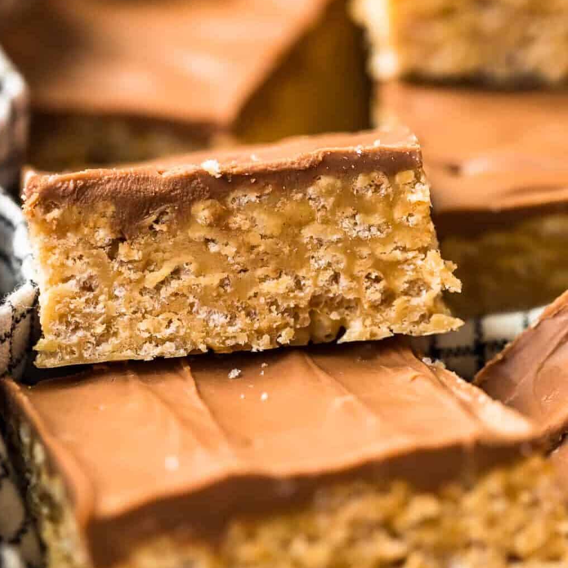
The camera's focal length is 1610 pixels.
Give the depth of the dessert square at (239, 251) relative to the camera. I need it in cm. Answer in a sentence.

The dessert square at (239, 251) lies at roughly 20.7 centimetres from the camera.

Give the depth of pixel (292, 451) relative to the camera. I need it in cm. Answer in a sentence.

Pixel (292, 451) lies at roughly 18.9 centimetres from the camera.

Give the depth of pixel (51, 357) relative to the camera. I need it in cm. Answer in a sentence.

Pixel (51, 357) lies at roughly 20.8 centimetres from the camera.

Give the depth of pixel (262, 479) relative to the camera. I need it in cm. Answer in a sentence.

Pixel (262, 479) lies at roughly 18.3 centimetres from the camera.

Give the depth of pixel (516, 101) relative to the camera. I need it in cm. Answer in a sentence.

Pixel (516, 101) lies at roughly 27.3 centimetres from the camera.

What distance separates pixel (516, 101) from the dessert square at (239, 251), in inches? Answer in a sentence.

The dessert square at (239, 251) lies at a distance from pixel (516, 101) of about 3.4 inches.

